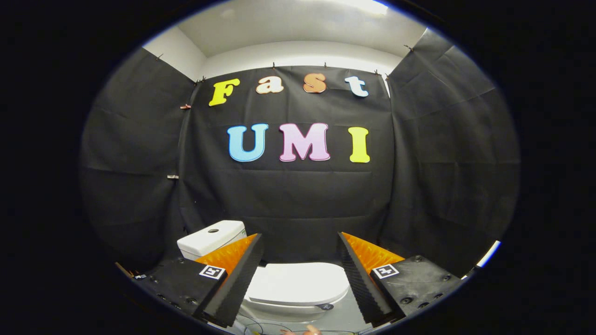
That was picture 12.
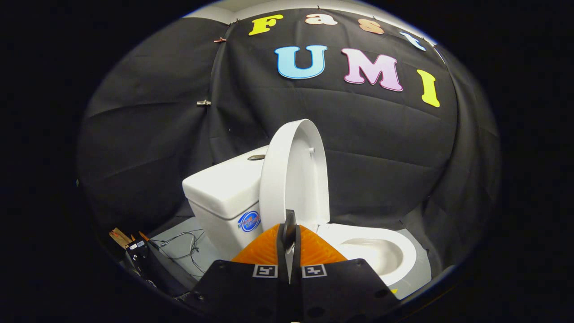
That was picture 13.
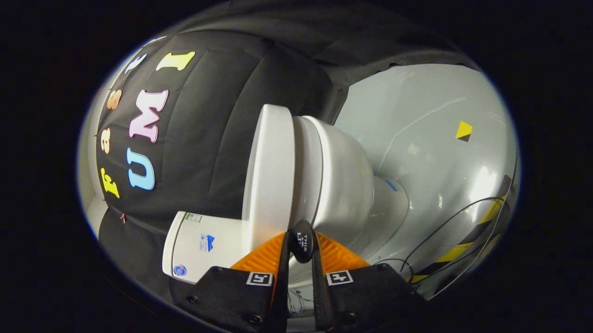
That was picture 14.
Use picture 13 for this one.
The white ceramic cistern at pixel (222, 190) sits 0.167 meters from the camera.
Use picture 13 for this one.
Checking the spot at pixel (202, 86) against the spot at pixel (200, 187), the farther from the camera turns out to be the spot at pixel (202, 86).
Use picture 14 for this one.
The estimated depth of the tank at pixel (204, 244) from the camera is 0.316 meters.
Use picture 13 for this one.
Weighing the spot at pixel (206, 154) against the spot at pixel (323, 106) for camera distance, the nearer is the spot at pixel (323, 106).
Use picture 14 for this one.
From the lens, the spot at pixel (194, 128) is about 0.608 meters away.
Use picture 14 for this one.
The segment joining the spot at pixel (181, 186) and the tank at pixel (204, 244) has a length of 0.622 meters.
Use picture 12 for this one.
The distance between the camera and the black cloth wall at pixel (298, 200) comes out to 0.988 meters.
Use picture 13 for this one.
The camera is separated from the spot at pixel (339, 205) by 0.850 meters.
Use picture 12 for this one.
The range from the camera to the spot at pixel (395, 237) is 0.887 meters.
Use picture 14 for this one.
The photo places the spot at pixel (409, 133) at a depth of 0.321 meters.
